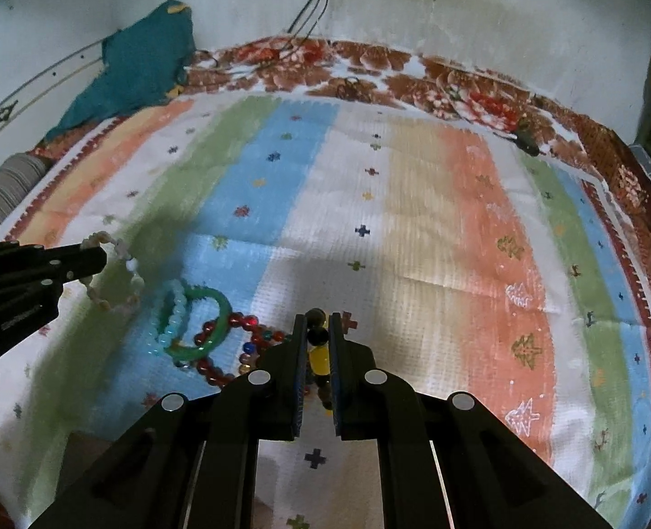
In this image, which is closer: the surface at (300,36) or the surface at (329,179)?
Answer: The surface at (329,179)
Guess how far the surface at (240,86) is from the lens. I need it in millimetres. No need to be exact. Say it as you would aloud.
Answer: Five hundred seventy-four millimetres
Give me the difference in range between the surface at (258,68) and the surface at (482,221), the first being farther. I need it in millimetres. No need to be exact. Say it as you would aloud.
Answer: Two hundred ninety-seven millimetres
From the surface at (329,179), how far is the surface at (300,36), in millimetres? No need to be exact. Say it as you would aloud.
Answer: Six hundred seventy-three millimetres
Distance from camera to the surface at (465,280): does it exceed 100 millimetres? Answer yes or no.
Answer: Yes
